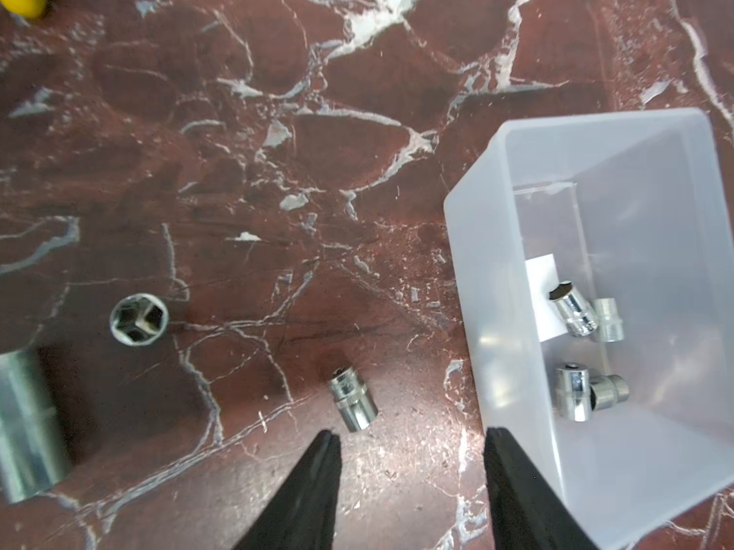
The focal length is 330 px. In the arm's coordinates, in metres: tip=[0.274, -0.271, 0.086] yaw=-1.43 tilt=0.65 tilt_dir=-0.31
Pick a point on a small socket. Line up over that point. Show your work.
Small socket: at (353, 404)
Where the gripper would land: (365, 380)
Error right in the image ≈ -0.005 m
Error up in the image ≈ -0.009 m
Image right, in the arm's axes = (cos(yaw), sin(yaw)) = (cos(-1.43), sin(-1.43)) = (0.140, -0.990)
Image up, in the arm's axes = (-sin(yaw), cos(yaw)) = (0.990, 0.140)
Move = error right * image right + error up * image up = -0.005 * (0.140, -0.990) + (-0.009) * (0.990, 0.140) = (-0.010, 0.004) m
Target = tip + move = (0.274, -0.271) + (-0.010, 0.004) = (0.264, -0.267) m
Distance to move = sqrt((-0.010)^2 + 0.004^2) = 0.011 m
Already lined up (within 0.02 m)? 0.011 < 0.02, so yes
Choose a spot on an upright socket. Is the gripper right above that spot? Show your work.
Upright socket: at (139, 319)
Where the gripper would land: (365, 380)
Error right in the image ≈ -0.087 m
Error up in the image ≈ 0.032 m
Image right, in the arm's axes = (cos(yaw), sin(yaw)) = (cos(-1.43), sin(-1.43)) = (0.140, -0.990)
Image up, in the arm's axes = (-sin(yaw), cos(yaw)) = (0.990, 0.140)
Move = error right * image right + error up * image up = -0.087 * (0.140, -0.990) + 0.032 * (0.990, 0.140) = (0.019, 0.091) m
Target = tip + move = (0.274, -0.271) + (0.019, 0.091) = (0.293, -0.180) m
Distance to move = sqrt(0.019^2 + 0.091^2) = 0.093 m
Lined up (within 0.02 m)? 0.093 >= 0.02, so no
